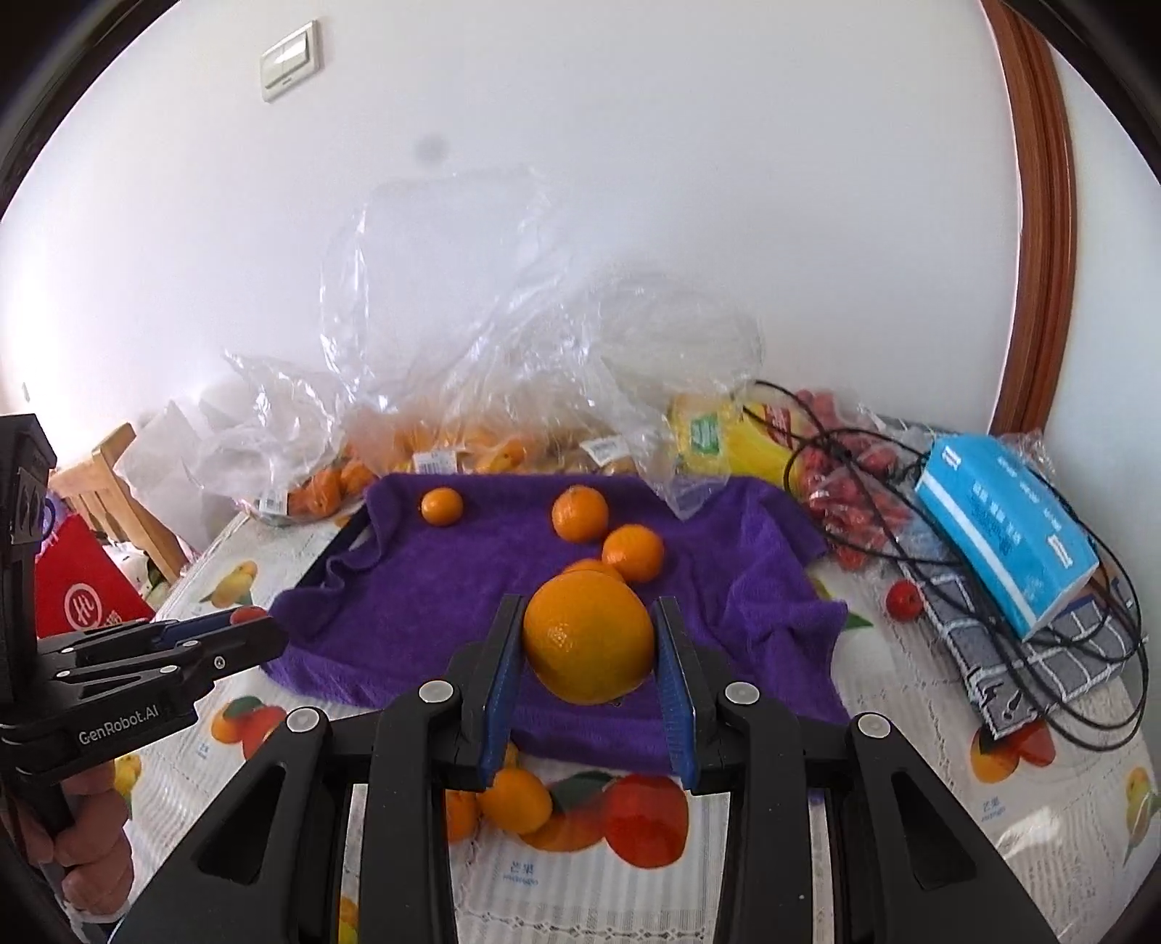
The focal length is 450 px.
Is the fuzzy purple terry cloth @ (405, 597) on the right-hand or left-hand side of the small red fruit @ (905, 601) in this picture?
left
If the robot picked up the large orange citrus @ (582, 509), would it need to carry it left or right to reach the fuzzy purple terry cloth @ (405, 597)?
left
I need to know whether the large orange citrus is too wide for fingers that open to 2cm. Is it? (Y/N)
Y
